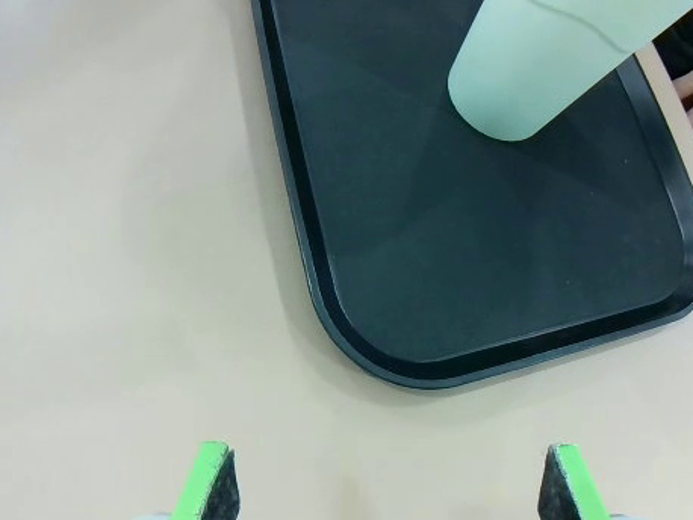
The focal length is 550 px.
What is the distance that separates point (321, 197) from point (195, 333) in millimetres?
95

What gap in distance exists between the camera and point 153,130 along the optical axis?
288mm

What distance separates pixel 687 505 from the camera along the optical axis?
0.891 ft

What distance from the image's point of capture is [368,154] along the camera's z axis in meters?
0.299

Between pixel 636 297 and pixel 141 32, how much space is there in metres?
0.346

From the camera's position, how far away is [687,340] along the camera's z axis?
0.998 ft

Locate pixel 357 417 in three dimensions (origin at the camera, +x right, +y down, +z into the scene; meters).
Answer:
(0.005, 0.078, 0.262)

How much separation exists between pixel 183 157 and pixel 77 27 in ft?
0.419

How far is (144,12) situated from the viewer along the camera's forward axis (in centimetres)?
31.0

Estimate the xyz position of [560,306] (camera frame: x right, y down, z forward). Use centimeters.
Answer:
(12.0, 2.5, 29.1)

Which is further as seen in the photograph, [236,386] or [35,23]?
[35,23]

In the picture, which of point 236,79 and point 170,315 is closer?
point 170,315

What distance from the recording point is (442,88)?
321mm

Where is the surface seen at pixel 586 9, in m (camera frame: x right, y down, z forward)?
(0.096, -0.106, 0.195)

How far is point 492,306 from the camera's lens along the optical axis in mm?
284

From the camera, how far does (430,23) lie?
0.336m

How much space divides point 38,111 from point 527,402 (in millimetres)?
326

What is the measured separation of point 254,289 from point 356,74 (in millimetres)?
141

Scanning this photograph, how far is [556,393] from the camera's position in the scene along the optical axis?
280mm

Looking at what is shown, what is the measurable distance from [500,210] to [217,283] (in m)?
0.160

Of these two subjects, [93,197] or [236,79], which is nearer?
[93,197]
